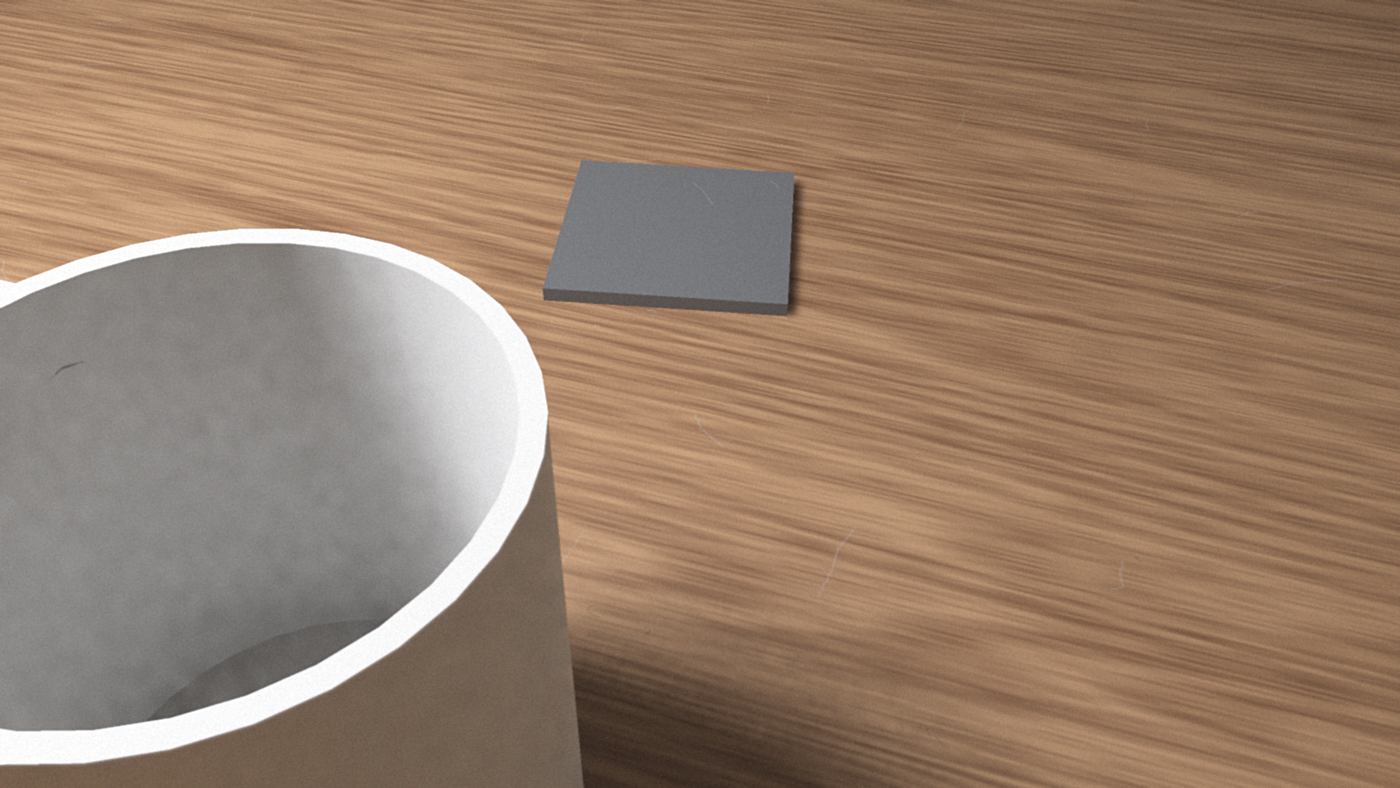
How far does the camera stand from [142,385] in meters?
0.163

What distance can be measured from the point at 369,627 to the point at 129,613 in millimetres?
40

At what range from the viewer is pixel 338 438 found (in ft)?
0.586

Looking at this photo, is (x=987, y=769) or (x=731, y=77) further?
(x=731, y=77)

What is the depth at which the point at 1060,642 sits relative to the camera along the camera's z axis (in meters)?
0.212

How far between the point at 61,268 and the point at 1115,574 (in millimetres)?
182

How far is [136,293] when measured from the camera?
15.5 centimetres

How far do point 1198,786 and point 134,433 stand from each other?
0.171 metres

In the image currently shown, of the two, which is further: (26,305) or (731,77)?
(731,77)

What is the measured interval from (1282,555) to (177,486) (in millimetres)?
197

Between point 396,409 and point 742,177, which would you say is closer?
point 396,409

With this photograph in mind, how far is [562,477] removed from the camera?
0.788ft

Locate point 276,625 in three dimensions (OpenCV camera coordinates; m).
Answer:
(-0.073, 0.040, 0.204)

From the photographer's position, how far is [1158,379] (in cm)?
26.5

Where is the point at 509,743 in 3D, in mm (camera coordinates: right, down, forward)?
(-22, 40, 136)

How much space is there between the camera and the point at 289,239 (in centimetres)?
15.5

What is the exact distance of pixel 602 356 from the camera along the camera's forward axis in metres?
0.268
